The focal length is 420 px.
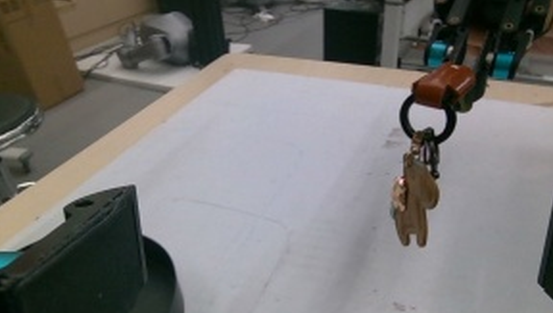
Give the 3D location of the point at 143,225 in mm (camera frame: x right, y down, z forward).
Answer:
(-122, 64, 387)

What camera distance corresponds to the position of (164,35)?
2500mm

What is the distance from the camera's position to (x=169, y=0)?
3.304 metres

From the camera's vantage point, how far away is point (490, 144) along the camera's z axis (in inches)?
18.71

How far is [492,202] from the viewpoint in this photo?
0.385 metres

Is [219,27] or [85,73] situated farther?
[85,73]

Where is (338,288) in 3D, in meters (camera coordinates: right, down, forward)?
(0.048, 0.101, 0.310)

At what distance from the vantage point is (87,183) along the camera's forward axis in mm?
449

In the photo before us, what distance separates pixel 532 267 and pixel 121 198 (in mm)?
339

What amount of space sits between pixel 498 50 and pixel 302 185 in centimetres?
22.7

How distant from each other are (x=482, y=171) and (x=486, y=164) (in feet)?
0.063

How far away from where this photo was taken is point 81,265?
6.7 cm

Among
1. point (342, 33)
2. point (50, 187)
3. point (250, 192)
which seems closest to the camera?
point (250, 192)

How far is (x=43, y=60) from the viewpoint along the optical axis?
7.048ft

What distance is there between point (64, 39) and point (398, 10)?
174.1 cm

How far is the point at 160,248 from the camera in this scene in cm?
31.5

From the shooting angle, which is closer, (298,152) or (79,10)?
(298,152)
